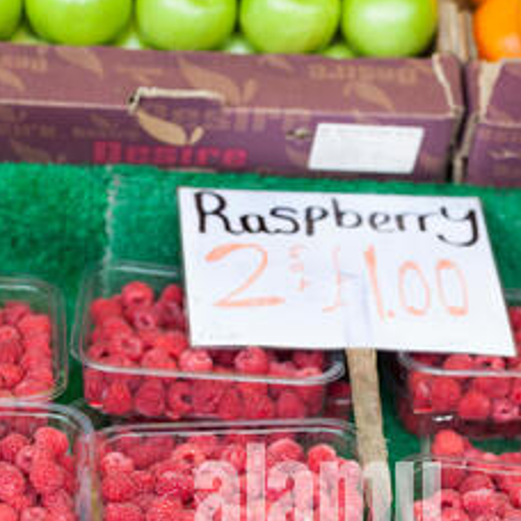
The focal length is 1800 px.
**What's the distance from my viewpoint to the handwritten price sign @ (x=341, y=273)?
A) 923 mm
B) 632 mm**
A

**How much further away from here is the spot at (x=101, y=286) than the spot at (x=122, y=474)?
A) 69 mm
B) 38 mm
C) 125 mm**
C

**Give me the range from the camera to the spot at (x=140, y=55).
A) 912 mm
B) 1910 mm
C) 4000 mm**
A

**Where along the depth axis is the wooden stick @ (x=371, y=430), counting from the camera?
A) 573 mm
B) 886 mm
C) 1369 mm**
B

